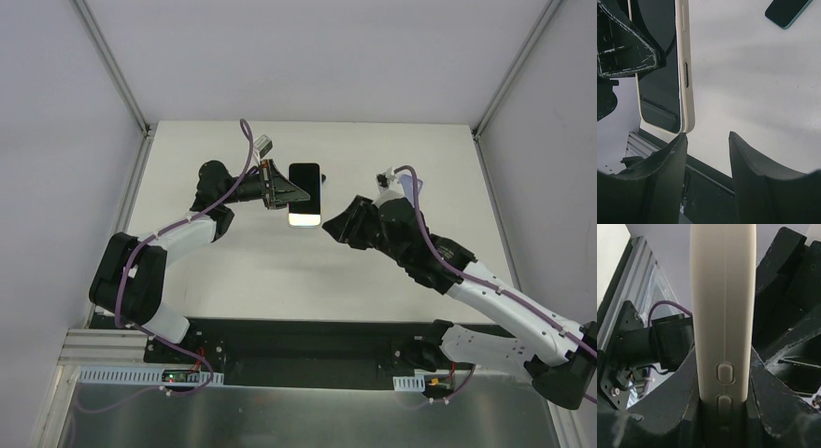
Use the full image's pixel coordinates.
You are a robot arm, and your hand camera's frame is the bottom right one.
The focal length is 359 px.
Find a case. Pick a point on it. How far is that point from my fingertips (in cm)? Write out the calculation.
Where the fingertips would meet: at (724, 348), depth ≈ 14.9 cm
Case: at (723, 265), depth ≈ 6.9 cm
Ahead = object depth - fingertip depth = 6.9 - 14.9 = -8.0 cm
Right of the fingertips ≈ 0.1 cm
Down from the fingertips ≈ -2.5 cm
Distance = √(ahead² + right² + down²) = √((-8.0)² + 0.1² + (-2.5)²) = 8.4 cm
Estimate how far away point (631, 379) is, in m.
0.60
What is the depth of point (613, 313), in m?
0.60
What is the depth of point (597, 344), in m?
0.53
